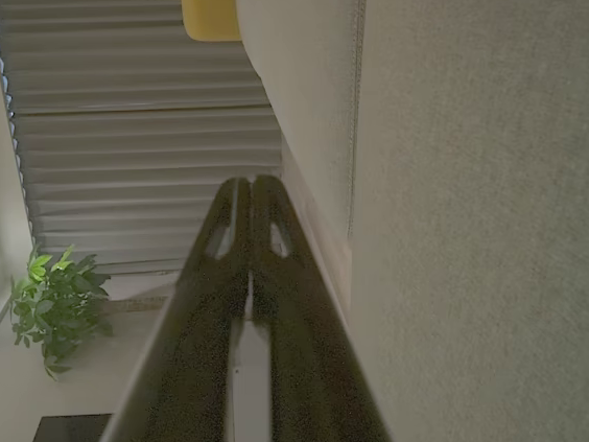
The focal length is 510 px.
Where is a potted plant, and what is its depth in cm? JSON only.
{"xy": [57, 299], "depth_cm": 346.2}
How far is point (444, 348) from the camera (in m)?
0.25
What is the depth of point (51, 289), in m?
3.49
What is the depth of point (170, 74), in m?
3.87
